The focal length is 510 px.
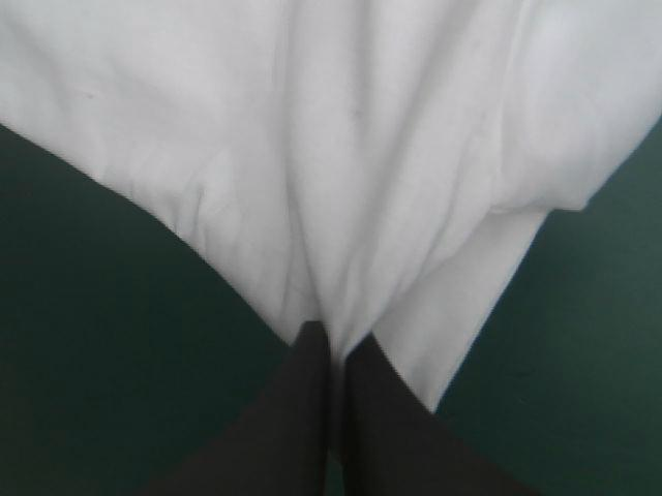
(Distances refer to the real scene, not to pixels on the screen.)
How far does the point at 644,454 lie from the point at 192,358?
0.18 metres

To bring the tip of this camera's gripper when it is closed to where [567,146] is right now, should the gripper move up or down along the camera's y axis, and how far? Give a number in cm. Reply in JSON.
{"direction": "up", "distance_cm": 5.6}

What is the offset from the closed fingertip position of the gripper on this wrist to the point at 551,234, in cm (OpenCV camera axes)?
(7.5, -2.9, 5.6)

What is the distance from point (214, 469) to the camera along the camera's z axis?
64 millimetres

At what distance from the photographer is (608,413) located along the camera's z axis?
0.595 feet

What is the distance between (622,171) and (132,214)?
187 millimetres

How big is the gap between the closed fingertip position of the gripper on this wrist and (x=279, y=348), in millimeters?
92

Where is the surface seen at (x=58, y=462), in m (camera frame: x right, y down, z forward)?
(-0.130, 0.115, 0.247)

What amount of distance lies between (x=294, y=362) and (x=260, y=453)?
2.9 cm

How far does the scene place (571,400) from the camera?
0.18 meters

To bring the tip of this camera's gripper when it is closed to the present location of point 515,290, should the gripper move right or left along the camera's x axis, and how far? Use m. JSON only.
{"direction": "right", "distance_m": 0.065}

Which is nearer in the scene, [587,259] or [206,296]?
[587,259]

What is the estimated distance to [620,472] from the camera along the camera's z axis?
7.22 inches

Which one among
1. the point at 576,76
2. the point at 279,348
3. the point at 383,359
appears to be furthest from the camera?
the point at 279,348

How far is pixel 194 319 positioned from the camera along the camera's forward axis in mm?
218

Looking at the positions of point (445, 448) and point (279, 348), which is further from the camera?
point (279, 348)

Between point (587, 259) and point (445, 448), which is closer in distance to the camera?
point (445, 448)

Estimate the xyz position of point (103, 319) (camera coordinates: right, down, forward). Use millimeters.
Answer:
(-101, 43, 230)

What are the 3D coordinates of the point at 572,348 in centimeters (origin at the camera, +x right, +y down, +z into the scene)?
(8.5, 4.4, 18.2)

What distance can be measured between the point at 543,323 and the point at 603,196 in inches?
1.91

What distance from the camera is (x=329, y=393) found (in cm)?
10.6

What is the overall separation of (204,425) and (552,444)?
5.53 inches

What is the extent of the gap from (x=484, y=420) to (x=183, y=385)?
125 millimetres

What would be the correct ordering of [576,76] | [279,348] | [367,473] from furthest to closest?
[279,348] > [576,76] > [367,473]

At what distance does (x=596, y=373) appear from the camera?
0.593 feet

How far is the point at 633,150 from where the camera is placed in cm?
16.7

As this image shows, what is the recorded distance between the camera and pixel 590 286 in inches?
6.98
